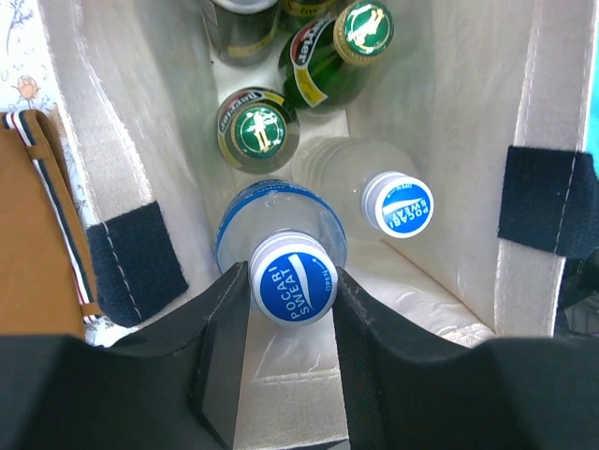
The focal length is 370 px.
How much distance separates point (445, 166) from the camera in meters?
0.21

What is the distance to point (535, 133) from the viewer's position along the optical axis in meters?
0.14

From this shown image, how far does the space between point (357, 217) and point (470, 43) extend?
10.1 cm

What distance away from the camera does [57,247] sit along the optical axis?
341mm

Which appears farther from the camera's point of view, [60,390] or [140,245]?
[140,245]

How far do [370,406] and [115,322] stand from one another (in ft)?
0.28

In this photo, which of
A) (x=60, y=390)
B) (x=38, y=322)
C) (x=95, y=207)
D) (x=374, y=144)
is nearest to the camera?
(x=60, y=390)

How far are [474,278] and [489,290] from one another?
0.036 feet

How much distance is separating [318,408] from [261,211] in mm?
87

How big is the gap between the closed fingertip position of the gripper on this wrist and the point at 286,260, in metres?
0.03

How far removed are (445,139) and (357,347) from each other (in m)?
0.16

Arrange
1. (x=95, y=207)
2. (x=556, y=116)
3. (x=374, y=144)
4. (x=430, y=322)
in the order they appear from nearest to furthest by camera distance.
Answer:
1. (x=95, y=207)
2. (x=556, y=116)
3. (x=430, y=322)
4. (x=374, y=144)

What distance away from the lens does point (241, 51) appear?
283 mm

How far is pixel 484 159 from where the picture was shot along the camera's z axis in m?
0.17

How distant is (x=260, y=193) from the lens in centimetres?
16.7

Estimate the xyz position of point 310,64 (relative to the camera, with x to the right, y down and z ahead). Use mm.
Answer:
(11, -103, 229)

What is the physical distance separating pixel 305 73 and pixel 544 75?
14.0 cm

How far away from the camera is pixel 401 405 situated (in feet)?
0.18

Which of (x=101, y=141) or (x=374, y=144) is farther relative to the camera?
(x=374, y=144)

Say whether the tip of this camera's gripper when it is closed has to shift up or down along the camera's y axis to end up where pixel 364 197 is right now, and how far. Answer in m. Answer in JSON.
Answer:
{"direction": "up", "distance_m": 0.034}

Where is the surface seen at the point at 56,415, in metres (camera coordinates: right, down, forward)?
(-0.023, 0.018, 0.035)

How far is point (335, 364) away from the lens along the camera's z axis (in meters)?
0.17

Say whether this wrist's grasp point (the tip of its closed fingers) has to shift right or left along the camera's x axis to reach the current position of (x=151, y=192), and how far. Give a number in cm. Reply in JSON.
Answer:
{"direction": "left", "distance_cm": 4.9}

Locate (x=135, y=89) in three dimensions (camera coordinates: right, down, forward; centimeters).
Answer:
(-6.1, -5.4, 14.1)

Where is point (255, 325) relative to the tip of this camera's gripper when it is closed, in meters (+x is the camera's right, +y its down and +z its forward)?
(-0.017, 0.031, 0.037)

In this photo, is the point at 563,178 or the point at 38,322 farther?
the point at 38,322

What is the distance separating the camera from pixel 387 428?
0.211ft
